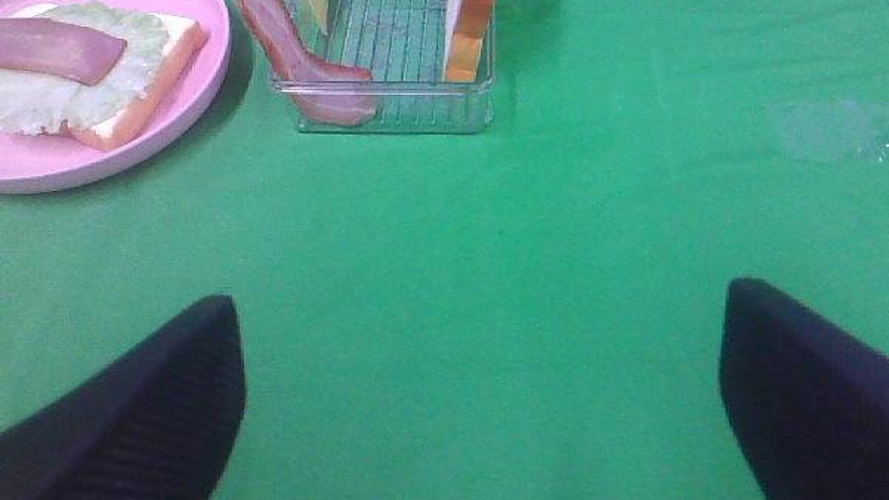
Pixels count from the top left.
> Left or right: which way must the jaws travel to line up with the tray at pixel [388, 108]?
left
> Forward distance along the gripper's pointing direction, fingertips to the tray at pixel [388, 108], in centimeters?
33.2
